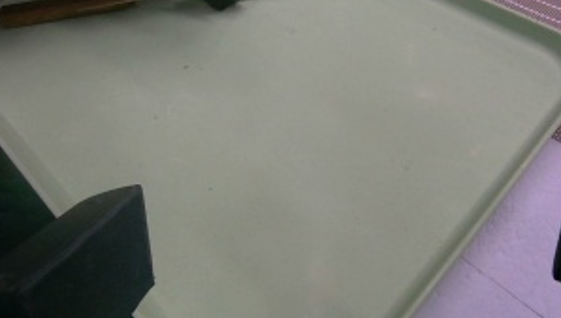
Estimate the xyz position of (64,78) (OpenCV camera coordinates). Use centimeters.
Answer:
(-13.9, -5.2, 27.7)

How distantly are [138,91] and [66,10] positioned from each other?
10.5 centimetres

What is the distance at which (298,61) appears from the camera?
0.847ft

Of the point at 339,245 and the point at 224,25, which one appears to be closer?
the point at 339,245

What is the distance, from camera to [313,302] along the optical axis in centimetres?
17.4

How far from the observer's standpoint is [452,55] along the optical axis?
0.796 feet

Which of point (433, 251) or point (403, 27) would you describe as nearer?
point (433, 251)

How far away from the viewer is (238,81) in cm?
25.5

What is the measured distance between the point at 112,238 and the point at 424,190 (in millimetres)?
155

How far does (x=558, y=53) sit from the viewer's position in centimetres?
22.8

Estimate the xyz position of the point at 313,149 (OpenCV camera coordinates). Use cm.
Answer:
(1.8, -0.5, 21.9)

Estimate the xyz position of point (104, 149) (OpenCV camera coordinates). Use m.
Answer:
(-0.099, -0.005, 0.239)

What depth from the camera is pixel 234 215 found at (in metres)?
0.203

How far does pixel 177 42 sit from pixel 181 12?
0.105ft

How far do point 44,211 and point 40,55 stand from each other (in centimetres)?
12.9

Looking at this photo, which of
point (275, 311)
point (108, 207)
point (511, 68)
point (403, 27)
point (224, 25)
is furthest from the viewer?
point (224, 25)

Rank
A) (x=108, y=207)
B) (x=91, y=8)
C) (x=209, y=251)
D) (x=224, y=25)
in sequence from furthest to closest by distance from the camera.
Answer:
(x=91, y=8), (x=224, y=25), (x=209, y=251), (x=108, y=207)

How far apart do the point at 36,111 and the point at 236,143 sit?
0.432 feet

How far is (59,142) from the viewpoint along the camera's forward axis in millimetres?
246

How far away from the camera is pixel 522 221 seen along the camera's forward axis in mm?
183

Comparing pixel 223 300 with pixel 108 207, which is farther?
pixel 223 300

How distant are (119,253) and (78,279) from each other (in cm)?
1.3

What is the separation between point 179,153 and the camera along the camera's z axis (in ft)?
0.753
